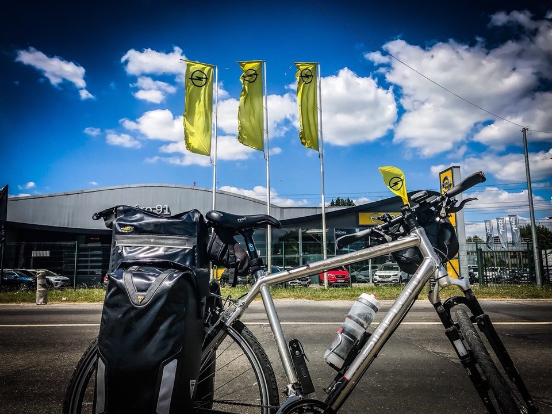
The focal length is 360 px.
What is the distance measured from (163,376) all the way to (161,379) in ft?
0.06

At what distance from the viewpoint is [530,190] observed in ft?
66.6

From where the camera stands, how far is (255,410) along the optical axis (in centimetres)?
219

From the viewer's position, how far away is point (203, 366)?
213 centimetres

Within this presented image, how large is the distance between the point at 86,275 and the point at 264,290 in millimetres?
21621

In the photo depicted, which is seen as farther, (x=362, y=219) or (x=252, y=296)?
(x=362, y=219)

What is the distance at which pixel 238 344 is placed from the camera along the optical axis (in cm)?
210

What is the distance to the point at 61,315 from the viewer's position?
26.5ft

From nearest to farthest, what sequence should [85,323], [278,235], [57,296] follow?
[85,323], [57,296], [278,235]

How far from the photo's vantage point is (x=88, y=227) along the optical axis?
29.9m

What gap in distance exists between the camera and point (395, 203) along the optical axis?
30938mm

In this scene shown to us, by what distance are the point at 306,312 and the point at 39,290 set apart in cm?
852

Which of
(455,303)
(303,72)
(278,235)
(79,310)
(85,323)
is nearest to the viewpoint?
(455,303)

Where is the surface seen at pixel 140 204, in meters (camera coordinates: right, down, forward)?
(-11.43, -0.17, 30.72)

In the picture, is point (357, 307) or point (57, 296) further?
point (57, 296)

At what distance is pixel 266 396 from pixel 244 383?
1.16 m

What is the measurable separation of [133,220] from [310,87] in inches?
739

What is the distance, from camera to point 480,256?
63.5ft

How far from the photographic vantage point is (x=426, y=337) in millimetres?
5098

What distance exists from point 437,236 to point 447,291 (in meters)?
0.37

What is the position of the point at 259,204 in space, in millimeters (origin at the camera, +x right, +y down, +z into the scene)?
(-1517, -231, 32562)

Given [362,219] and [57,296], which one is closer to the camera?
[57,296]

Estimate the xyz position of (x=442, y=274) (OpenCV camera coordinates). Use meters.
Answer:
(0.90, 0.36, 1.96)
